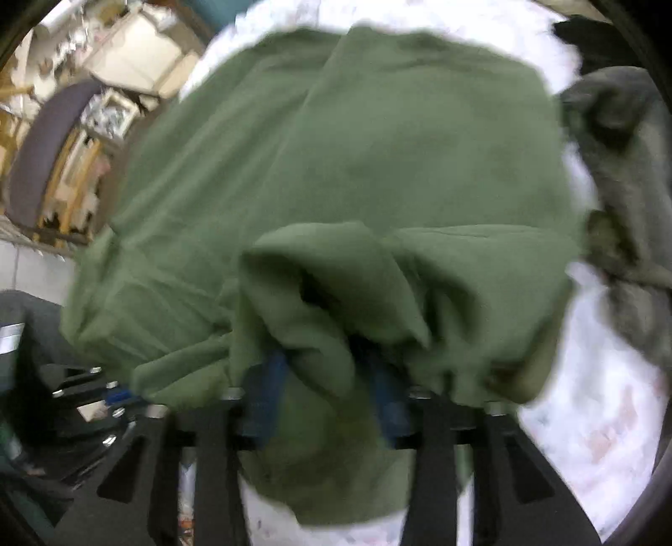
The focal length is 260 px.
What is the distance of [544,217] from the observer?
0.119 m

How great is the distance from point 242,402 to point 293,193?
0.463 ft

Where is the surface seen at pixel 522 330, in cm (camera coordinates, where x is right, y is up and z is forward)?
(8.2, -2.2, 8.4)

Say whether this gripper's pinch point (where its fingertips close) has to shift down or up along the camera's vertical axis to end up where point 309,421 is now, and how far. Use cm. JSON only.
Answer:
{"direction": "down", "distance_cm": 3.2}

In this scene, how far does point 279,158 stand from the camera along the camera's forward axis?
0.183 meters

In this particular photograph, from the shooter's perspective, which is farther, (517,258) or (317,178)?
(317,178)

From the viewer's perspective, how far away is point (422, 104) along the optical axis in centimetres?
15.7

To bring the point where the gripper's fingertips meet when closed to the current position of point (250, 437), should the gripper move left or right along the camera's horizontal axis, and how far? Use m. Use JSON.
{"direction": "left", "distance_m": 0.023}

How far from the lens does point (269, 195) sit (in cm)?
17.8

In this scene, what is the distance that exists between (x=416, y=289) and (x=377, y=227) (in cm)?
6.4

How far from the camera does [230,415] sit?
0.066 m

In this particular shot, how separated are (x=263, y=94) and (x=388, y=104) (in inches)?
5.13

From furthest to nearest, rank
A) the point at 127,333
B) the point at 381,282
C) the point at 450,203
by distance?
1. the point at 127,333
2. the point at 450,203
3. the point at 381,282

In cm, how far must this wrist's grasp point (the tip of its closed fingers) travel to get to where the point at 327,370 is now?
2.9

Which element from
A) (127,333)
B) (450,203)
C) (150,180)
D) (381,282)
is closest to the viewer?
(381,282)

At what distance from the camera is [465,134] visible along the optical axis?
144mm

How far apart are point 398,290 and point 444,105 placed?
0.166 meters

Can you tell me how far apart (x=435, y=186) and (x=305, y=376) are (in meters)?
0.133

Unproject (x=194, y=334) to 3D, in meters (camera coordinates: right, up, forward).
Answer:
(-0.095, -0.040, 0.165)

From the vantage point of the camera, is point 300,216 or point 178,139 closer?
point 300,216

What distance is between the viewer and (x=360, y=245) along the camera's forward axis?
3.21 inches

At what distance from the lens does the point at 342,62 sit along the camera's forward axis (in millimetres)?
187

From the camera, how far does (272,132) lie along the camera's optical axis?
7.63 inches

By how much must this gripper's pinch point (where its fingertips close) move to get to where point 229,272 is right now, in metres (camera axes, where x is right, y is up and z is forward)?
(-0.070, 0.041, 0.046)

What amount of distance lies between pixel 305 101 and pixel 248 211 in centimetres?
11.6

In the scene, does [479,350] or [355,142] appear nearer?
[479,350]

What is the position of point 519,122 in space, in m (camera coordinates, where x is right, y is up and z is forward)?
(0.149, 0.122, 0.130)
